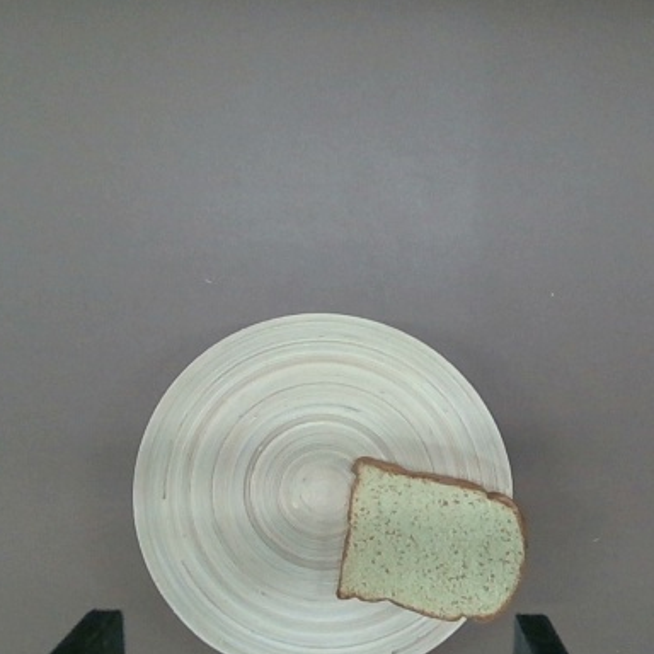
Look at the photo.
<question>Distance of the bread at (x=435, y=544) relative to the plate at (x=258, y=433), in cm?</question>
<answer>16.8 centimetres</answer>
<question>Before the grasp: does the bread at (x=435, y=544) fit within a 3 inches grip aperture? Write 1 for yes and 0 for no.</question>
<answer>0</answer>
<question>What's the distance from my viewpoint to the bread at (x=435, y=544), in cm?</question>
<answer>51.9 centimetres</answer>
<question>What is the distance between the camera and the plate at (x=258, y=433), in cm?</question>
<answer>54.1 centimetres</answer>
